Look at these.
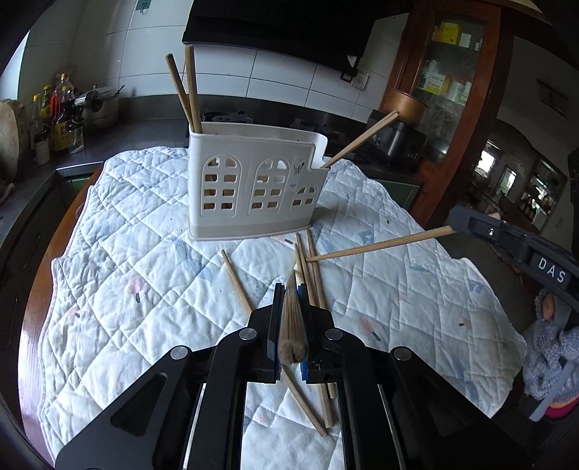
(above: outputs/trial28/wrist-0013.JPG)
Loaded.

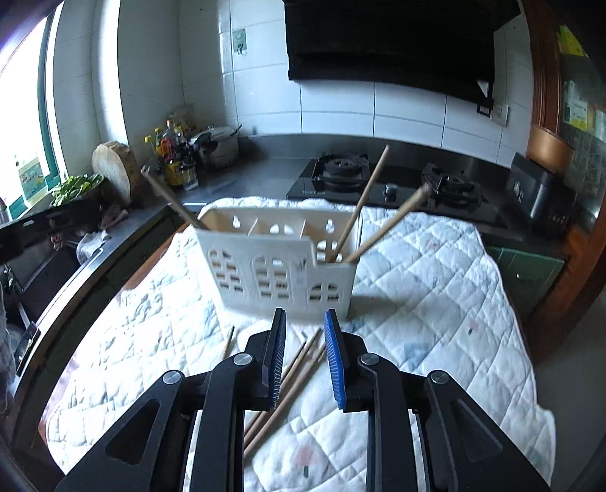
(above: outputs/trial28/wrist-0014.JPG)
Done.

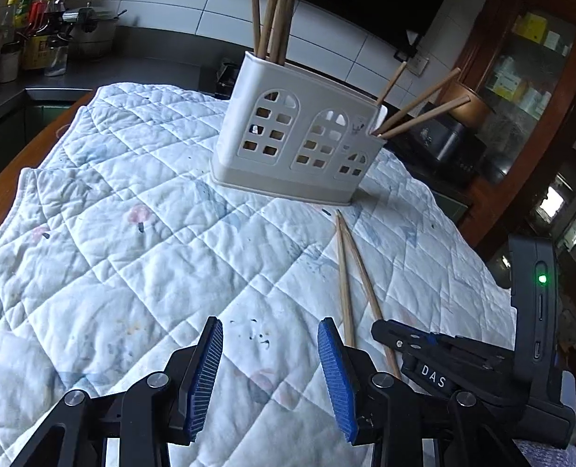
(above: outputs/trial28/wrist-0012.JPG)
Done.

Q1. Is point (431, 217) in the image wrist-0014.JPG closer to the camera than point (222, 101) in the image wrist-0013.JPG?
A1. yes

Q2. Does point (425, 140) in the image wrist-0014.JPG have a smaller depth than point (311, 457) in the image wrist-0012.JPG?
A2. no

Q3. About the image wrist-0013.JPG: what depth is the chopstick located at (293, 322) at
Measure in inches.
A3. 3.3 inches

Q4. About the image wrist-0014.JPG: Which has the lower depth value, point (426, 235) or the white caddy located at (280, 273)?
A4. the white caddy located at (280, 273)

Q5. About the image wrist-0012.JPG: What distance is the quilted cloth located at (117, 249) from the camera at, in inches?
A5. 7.6 inches

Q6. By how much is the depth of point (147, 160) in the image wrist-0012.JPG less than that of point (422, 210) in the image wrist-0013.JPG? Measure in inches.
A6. 30.6 inches

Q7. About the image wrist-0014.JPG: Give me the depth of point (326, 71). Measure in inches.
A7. 28.4 inches

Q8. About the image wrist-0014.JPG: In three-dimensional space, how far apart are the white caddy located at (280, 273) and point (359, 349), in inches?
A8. 7.1 inches

